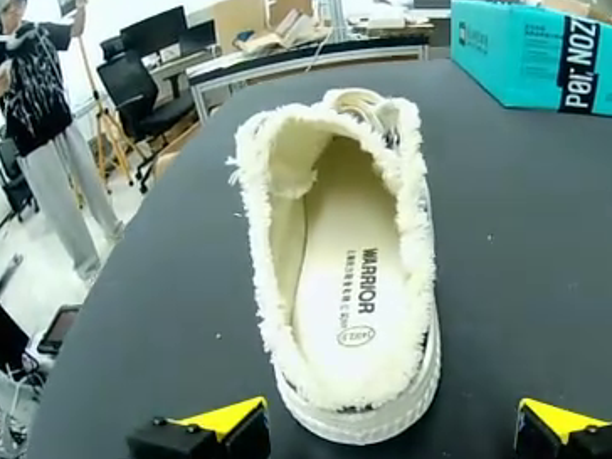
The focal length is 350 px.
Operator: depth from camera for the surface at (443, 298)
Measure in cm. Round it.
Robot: around 19 cm
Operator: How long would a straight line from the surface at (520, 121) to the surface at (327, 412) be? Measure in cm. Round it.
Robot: around 41 cm
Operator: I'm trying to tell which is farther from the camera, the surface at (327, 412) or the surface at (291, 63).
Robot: the surface at (291, 63)
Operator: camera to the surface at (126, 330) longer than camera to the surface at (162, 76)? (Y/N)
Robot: N
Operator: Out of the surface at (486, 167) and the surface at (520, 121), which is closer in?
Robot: the surface at (486, 167)
